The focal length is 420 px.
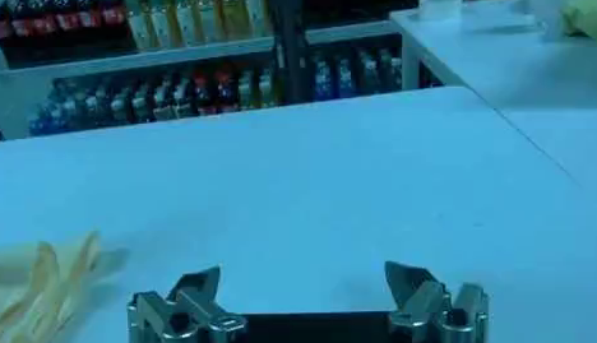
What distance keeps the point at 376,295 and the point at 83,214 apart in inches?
13.90

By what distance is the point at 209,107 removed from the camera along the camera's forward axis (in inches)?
62.10

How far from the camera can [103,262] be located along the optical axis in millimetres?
419

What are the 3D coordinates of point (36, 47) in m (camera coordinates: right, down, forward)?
(-0.951, -0.447, 1.528)

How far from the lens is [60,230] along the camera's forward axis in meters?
0.471

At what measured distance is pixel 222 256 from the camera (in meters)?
0.420

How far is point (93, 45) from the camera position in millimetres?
1543

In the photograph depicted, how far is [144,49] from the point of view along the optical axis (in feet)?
4.991

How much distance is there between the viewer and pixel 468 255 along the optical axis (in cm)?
40.8

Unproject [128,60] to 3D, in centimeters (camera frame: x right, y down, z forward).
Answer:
(-60.6, -39.2, 150.6)

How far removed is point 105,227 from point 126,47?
1244 millimetres

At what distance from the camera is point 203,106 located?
5.167ft

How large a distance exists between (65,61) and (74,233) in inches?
49.49

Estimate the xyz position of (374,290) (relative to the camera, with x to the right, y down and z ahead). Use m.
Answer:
(0.067, 0.105, 0.371)

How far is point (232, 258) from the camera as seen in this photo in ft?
1.376
